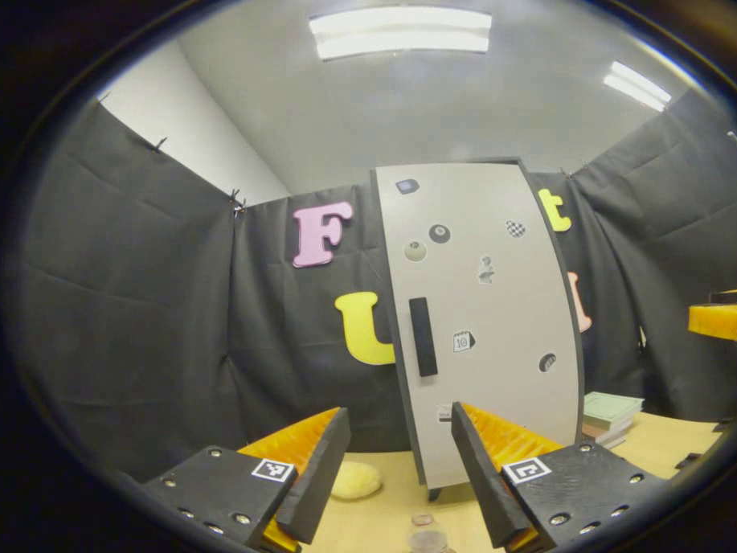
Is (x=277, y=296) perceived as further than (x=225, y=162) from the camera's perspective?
No

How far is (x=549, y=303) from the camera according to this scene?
49.7 cm

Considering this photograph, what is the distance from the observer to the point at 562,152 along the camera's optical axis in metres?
1.776

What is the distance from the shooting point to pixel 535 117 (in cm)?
148.1

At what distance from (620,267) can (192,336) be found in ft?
6.392

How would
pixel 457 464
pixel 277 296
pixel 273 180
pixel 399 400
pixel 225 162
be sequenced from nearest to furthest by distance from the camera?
pixel 457 464, pixel 399 400, pixel 277 296, pixel 225 162, pixel 273 180

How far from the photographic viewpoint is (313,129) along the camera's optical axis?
1.967m

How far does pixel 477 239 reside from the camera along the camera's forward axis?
57.5cm

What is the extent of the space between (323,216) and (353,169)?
1642 millimetres

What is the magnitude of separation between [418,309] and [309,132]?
225.5cm

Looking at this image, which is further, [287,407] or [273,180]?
[273,180]

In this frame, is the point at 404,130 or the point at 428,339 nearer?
the point at 428,339

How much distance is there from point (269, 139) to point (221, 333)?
2.095 meters

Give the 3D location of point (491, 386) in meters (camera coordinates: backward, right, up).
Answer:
(-0.471, 0.262, -0.277)

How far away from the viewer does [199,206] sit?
960 mm

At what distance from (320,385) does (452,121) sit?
2408 mm

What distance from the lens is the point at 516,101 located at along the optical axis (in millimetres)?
1396

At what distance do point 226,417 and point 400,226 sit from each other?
100.1cm

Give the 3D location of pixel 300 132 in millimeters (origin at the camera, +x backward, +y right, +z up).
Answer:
(-1981, -671, 1500)

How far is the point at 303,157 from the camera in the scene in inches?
91.06

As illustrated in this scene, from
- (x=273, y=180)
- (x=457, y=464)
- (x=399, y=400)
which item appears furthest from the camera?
(x=273, y=180)

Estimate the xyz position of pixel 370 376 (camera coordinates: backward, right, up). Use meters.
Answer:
(-0.880, 0.000, -0.416)

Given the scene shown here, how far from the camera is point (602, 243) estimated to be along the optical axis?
0.897m
